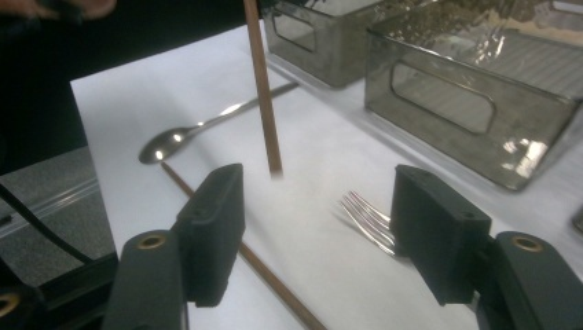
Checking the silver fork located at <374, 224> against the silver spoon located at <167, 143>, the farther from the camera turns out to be the silver spoon.
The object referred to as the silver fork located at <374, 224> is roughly 4.3 centimeters long.
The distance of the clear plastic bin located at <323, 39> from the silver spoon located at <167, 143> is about 18.4 centimeters.
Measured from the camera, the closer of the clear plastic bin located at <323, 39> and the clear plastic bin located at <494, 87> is the clear plastic bin located at <494, 87>.
